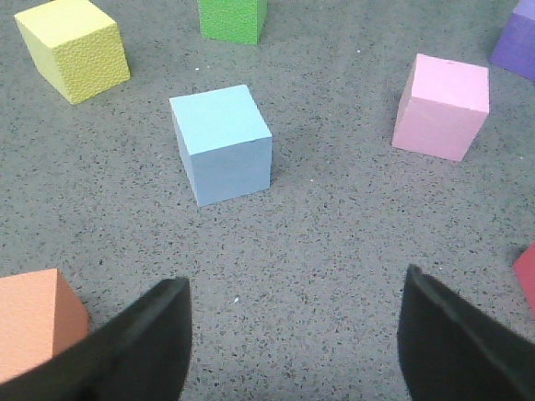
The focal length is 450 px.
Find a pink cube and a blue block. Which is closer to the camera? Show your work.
Pink cube: pixel (443, 112), depth ≈ 36.6 cm
Blue block: pixel (224, 135), depth ≈ 31.7 cm
Depths: 31.7 < 36.6
Answer: blue block
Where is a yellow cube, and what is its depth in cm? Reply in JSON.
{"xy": [75, 43], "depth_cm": 37.3}
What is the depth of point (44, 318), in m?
0.229
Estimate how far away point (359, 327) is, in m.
0.303
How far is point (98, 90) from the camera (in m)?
0.418
